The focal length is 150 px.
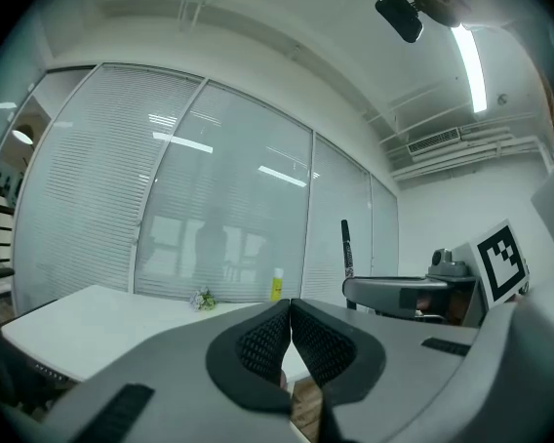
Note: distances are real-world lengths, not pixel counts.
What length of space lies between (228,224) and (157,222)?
0.401 metres

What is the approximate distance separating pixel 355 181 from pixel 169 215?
71.85 inches

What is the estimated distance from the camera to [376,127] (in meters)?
2.167

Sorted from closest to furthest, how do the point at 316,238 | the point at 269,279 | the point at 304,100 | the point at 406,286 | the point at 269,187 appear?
the point at 406,286, the point at 269,279, the point at 269,187, the point at 316,238, the point at 304,100

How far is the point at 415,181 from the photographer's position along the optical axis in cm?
217.9

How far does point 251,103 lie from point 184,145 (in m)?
0.683

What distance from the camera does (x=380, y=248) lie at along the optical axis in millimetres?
1735

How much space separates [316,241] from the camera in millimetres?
1172

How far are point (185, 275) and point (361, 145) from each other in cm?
251.0

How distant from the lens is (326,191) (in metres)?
1.318

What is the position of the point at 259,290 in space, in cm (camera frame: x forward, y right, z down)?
(89.7, -11.5, 44.7)

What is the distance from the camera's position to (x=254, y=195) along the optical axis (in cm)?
97.3

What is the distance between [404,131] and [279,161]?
2.315 m

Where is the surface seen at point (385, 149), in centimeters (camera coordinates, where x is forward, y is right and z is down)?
(238.9, 215.7, -148.2)

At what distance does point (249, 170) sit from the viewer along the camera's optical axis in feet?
3.223

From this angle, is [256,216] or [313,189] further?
[313,189]

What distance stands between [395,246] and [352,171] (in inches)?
60.74

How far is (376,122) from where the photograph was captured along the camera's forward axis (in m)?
2.067

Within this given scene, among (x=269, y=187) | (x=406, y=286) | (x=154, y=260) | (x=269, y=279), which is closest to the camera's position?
(x=406, y=286)

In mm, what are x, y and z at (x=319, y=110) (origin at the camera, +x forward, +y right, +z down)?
(1495, 485, -1328)

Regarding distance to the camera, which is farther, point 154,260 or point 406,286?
point 154,260

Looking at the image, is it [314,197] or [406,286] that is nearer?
[406,286]

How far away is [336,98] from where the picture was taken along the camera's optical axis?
1.764 meters
